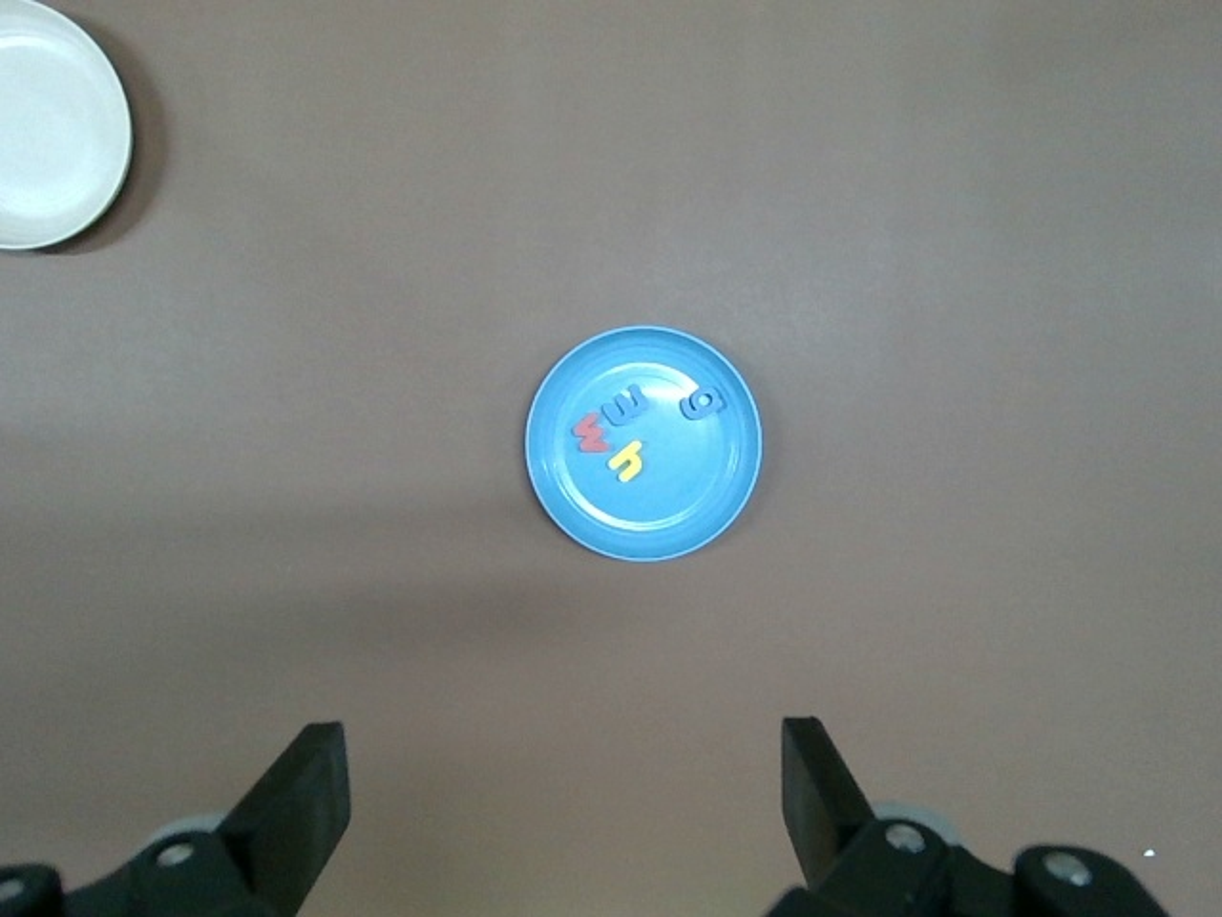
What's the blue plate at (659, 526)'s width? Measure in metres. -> About 0.199 m, judging by the image.
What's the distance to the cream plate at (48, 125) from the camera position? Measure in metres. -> It's about 0.614 m away.
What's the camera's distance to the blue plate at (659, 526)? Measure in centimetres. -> Looks like 63.7 cm.
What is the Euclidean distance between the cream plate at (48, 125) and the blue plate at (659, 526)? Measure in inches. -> Roughly 24.2 in.
